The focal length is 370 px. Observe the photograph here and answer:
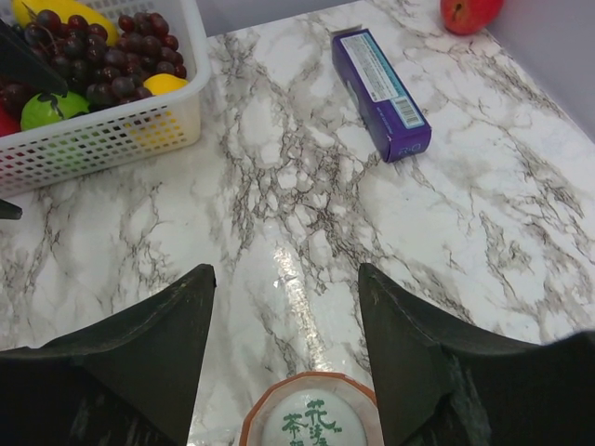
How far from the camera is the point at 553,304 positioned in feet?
1.077

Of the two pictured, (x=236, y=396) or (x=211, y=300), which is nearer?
(x=211, y=300)

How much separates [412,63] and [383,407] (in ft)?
1.599

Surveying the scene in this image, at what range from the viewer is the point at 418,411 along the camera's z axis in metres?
0.075

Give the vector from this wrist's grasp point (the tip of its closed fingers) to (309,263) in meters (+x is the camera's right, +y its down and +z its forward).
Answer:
(0.015, 0.018, 0.212)

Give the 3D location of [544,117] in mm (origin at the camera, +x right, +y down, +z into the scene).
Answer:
(295, -130, 435)

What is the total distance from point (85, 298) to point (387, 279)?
34.1 centimetres

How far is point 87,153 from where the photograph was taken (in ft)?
1.256

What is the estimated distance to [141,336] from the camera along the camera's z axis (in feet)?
0.272

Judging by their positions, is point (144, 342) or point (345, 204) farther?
point (345, 204)

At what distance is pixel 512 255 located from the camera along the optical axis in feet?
1.158

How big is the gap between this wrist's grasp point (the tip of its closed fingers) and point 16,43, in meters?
0.207

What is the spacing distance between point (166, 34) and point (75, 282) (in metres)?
0.315

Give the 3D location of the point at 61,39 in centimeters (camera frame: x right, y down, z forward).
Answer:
(-24.8, -19.3, 37.6)

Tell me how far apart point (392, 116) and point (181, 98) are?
0.218 meters

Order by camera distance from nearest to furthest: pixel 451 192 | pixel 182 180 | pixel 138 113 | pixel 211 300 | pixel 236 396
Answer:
pixel 211 300
pixel 236 396
pixel 138 113
pixel 451 192
pixel 182 180

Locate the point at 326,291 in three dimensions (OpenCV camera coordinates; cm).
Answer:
(2.5, 6.3, 34.6)

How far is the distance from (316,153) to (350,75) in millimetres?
108

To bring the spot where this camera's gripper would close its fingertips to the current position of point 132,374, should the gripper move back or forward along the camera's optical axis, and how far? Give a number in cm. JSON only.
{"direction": "back", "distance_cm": 7.1}

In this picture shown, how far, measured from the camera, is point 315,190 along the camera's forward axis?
401mm

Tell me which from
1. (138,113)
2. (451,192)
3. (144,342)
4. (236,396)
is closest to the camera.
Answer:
(144,342)

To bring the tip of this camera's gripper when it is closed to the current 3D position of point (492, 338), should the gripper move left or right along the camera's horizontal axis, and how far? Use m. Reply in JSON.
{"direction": "right", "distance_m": 0.045}

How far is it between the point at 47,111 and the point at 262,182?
226 millimetres

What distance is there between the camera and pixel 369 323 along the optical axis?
0.414ft

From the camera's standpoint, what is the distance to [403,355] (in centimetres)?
8.5

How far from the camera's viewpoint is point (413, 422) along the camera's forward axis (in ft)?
0.260
